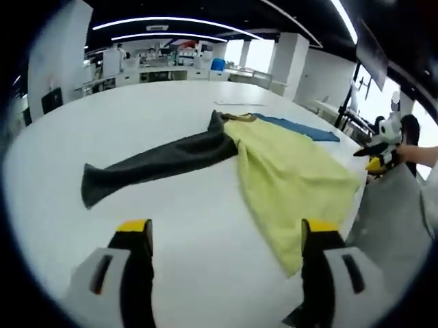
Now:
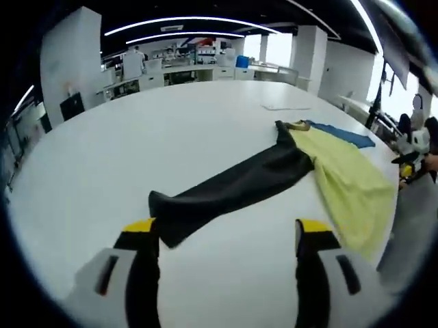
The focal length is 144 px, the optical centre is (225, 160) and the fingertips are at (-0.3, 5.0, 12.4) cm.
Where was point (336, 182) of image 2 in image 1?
[264, 168]
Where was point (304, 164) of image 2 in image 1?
[227, 147]
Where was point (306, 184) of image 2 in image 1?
[223, 166]
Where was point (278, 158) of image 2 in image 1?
[196, 140]
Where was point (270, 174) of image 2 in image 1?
[184, 153]
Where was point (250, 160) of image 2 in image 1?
[173, 142]
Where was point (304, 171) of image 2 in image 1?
[226, 154]
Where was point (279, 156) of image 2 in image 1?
[199, 138]
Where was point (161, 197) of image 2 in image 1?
[91, 168]
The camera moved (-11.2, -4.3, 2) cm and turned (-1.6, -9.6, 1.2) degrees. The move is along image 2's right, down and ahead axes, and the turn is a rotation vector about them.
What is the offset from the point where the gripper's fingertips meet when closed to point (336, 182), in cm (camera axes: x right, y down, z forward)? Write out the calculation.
In image 1: (264, 168)
Lens distortion: too large to triangulate
Depth ≈ 23.3 cm
Right of the camera ≈ 23.1 cm
Down from the camera ≈ 4.7 cm
Offset = (right, down, depth) − fingertips = (23.1, 4.7, 23.3) − (-0.3, 5.0, 12.4) = (23.4, -0.3, 10.9) cm
Between the fingers? no
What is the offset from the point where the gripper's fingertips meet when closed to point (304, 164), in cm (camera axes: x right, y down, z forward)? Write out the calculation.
In image 1: (227, 147)
Lens distortion: too large to triangulate
Depth ≈ 26.7 cm
Right of the camera ≈ 16.4 cm
Down from the camera ≈ 0.8 cm
Offset = (right, down, depth) − fingertips = (16.4, 0.8, 26.7) − (-0.3, 5.0, 12.4) = (16.7, -4.2, 14.3) cm
Between the fingers? no
